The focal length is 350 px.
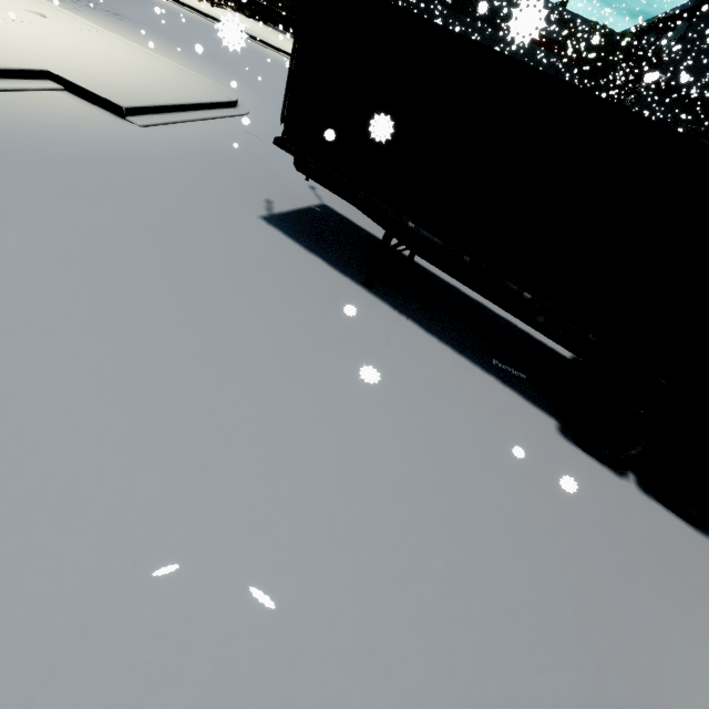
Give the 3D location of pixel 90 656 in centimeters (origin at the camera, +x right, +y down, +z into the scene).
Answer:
(-168, 192, 226)

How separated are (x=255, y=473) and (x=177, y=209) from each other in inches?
203

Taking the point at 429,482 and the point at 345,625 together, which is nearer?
the point at 345,625

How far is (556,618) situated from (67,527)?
4352 millimetres

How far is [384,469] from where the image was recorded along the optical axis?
12.9 ft

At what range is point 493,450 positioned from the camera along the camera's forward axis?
4.70 meters

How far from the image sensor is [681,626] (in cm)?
379

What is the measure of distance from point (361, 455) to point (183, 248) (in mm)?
4217

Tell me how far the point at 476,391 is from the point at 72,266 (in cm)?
580

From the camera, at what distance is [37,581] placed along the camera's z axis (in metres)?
2.42

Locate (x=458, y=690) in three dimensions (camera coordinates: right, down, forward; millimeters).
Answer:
(808, 2621, 2764)

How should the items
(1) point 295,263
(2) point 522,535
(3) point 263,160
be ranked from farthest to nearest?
(3) point 263,160 → (1) point 295,263 → (2) point 522,535

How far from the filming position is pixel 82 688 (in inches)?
84.7

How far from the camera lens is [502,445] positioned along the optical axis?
4805mm

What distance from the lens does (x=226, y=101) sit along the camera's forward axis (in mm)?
11016

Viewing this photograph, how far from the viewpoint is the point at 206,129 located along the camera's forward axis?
9523 millimetres

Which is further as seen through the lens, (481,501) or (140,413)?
(481,501)

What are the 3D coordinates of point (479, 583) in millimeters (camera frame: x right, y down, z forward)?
(1193, 2191, 3395)

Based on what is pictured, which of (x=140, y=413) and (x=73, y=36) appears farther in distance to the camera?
(x=73, y=36)

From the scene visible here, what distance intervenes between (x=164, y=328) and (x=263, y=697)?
3.67m

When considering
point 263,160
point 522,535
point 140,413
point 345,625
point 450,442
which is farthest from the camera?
point 263,160

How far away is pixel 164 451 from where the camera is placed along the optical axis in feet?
10.8

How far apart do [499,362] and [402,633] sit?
450 centimetres
